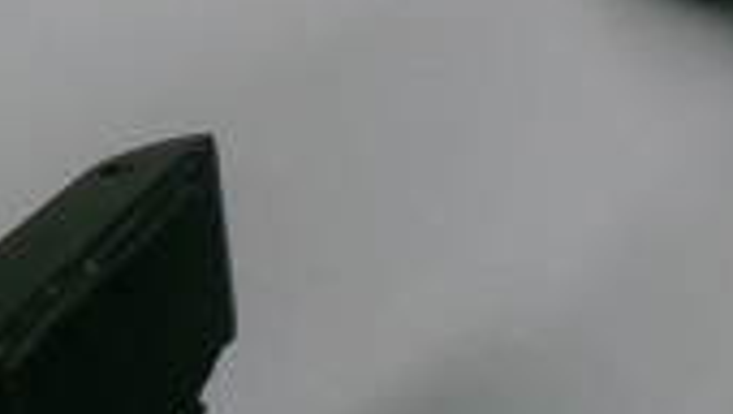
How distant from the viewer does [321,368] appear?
15.1 cm

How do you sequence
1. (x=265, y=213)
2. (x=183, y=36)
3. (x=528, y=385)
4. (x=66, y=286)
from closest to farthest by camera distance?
(x=66, y=286) → (x=528, y=385) → (x=265, y=213) → (x=183, y=36)

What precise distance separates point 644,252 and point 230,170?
0.074 meters

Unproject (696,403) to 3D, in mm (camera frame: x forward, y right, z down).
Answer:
(142, 51, 31)

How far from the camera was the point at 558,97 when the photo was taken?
175 millimetres

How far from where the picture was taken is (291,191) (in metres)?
0.169

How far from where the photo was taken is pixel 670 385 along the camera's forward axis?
0.473 feet

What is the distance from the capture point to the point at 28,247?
81mm

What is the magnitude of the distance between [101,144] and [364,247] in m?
0.052

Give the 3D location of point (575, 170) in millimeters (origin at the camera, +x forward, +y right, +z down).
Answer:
(166, 38, -7)

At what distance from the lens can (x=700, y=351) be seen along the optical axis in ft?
0.480

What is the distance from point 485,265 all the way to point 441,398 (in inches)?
0.94

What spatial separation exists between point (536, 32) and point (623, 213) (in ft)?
0.146

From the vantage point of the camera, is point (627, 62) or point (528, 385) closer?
point (528, 385)

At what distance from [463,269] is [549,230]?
17mm

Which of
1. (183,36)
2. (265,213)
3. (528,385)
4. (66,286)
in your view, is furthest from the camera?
(183,36)

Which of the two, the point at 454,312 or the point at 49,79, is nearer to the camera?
the point at 454,312

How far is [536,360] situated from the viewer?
0.487 feet

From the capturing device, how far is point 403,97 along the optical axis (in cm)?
17.8

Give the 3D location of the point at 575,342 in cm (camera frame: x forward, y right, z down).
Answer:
(14.9, 3.4, 2.2)

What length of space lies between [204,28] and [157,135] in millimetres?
27

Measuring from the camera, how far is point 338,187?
0.552ft
